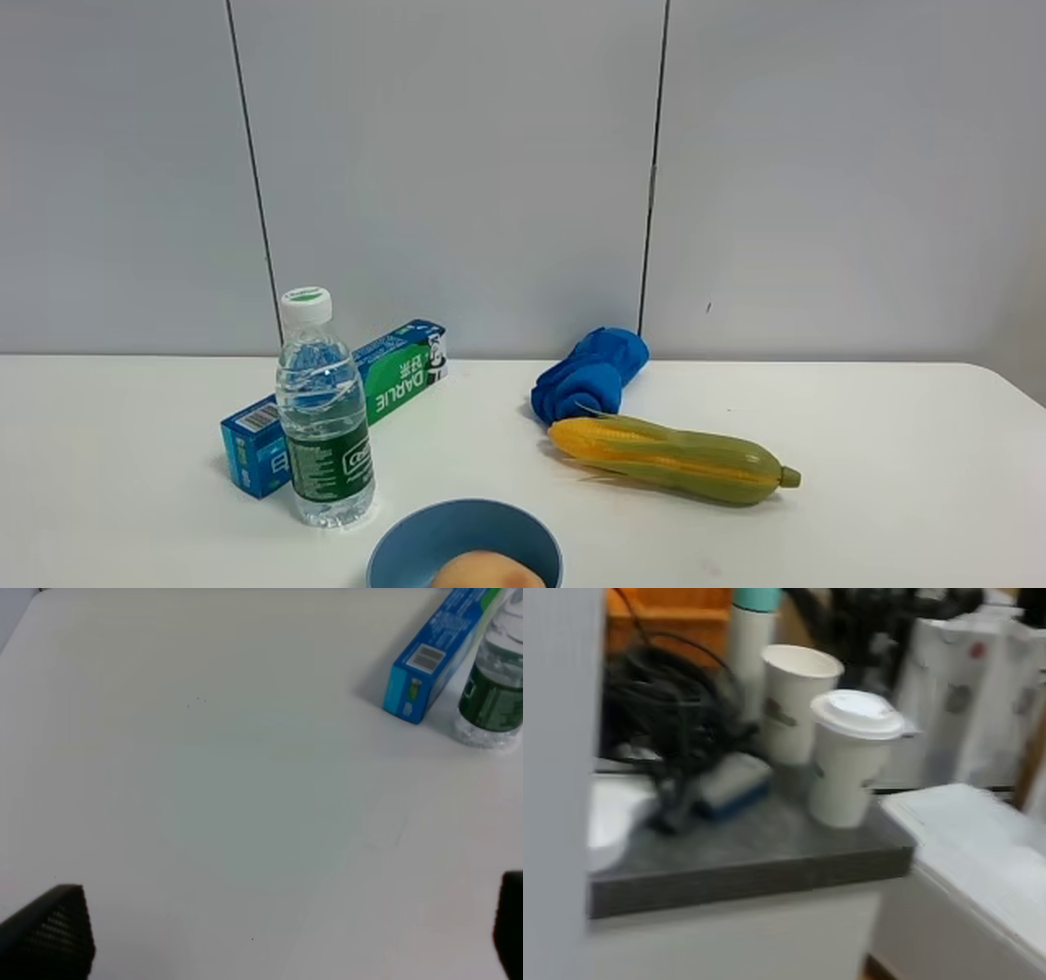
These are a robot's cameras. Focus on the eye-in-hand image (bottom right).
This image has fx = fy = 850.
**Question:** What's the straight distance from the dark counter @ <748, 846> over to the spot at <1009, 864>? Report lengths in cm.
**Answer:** 113.4 centimetres

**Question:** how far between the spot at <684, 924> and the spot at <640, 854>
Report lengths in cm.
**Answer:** 8.1 centimetres

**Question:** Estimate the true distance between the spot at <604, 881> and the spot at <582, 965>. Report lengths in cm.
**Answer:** 9.3 centimetres

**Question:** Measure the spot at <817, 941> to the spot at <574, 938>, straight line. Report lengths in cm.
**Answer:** 27.7 centimetres

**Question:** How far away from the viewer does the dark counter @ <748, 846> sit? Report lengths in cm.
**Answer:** 78.2 centimetres

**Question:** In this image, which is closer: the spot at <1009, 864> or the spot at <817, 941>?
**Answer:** the spot at <817, 941>

